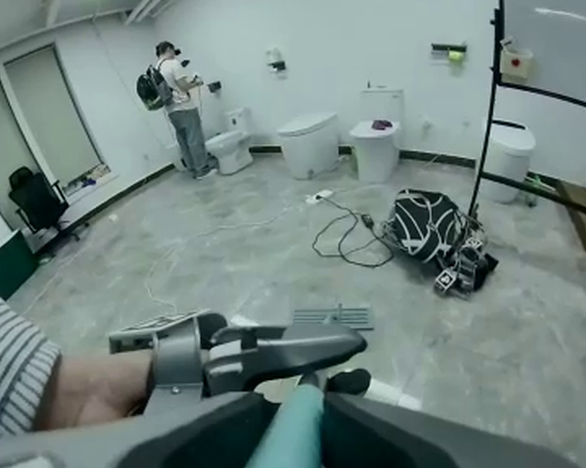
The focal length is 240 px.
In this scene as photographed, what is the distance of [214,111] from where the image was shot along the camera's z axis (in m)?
3.55

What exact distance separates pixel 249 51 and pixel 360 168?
2106mm

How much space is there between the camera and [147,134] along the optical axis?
3.59 metres

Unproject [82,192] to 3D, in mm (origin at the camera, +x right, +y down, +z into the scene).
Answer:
(-2989, -695, 2906)

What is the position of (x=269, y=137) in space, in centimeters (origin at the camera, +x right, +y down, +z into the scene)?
(-31.5, -131.4, 327.1)

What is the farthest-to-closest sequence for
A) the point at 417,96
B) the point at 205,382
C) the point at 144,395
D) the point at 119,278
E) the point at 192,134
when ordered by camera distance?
the point at 192,134 > the point at 417,96 > the point at 119,278 > the point at 205,382 > the point at 144,395

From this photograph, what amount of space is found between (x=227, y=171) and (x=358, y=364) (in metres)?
2.72

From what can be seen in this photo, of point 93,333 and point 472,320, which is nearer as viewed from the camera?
point 472,320

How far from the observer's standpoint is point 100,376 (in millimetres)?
104

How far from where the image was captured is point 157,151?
12.339 ft

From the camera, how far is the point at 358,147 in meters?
1.93

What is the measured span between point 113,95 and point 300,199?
11.435 ft

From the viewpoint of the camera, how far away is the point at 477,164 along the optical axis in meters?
1.69

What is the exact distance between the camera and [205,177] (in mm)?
3043

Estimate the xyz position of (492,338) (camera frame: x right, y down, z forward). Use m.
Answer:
(0.789, 0.384, 0.747)

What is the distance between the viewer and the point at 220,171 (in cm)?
305.9

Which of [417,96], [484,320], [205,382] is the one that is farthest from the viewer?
[417,96]

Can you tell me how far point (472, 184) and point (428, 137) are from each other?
2.174 feet

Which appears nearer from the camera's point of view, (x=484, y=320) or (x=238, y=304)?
(x=484, y=320)

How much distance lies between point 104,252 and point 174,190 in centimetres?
119.3

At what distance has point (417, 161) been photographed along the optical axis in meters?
2.31

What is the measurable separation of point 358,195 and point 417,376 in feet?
4.61

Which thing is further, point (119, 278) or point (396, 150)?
point (396, 150)
